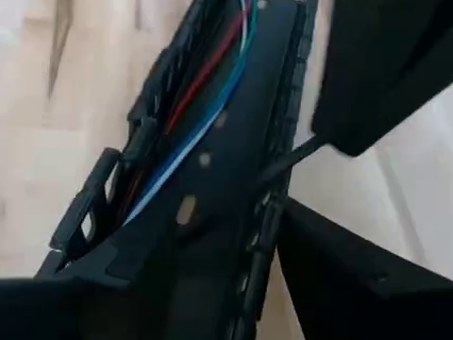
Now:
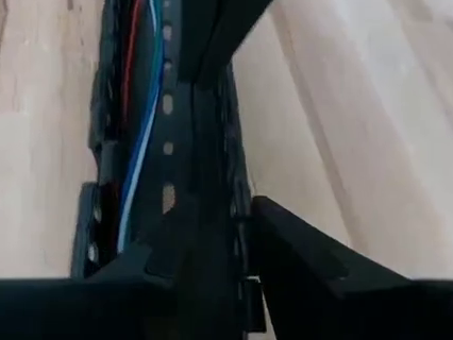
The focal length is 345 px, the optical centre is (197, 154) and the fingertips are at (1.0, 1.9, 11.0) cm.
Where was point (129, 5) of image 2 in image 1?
[216, 26]
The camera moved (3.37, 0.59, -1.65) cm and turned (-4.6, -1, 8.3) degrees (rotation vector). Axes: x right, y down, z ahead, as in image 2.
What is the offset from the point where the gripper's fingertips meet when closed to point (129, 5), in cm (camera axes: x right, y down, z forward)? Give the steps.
Match in image 1: (216, 26)
Lens distortion: small
Corrected for the turn = (216, 26) rotated by (4.6, 1, -8.3) degrees = (201, -8)
Parallax in x = 201 − 129 = 72 px
Pixels from centre = 201 − 197 = 4 px
Depth = (focal length × move right − pixels from centre × move ahead) / parallax = (345 × 3.37 − 4 × (-1.65)) / 72 = (1162.65 − (-6.6)) / 72 = 1169.25 / 72 = 16.2 cm
Right of the camera = (x − centre x) × depth / focal length = (129 − 197) × 16.2 / 345 = -3.2 cm
Down from the camera = (y − centre y) × depth / focal length = (5 − 154) × 16.2 / 345 = -7.0 cm
Offset = (right, down, depth) − fingertips = (-3.2, -7.0, 16.2) − (1.0, 1.9, 11.0) = (-4.2, -8.9, 5.2) cm
Between the fingers? no
